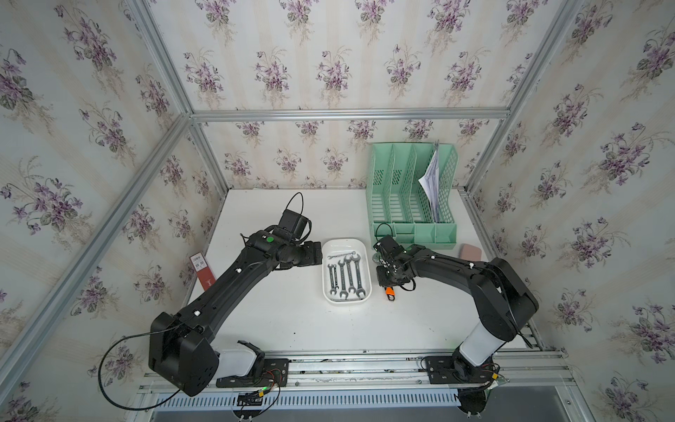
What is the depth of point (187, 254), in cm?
97.5
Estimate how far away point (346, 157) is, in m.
1.157
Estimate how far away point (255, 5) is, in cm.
74.1
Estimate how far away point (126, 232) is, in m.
0.698
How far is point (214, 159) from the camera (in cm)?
111.8
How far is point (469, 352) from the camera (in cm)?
62.4
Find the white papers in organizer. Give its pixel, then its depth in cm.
(430, 178), 88.5 cm
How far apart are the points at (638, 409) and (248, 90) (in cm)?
138.7
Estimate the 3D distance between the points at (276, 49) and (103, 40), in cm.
43.8
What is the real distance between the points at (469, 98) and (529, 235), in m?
0.543
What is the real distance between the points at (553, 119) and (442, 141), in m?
0.367
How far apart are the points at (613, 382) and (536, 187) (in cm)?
56.6
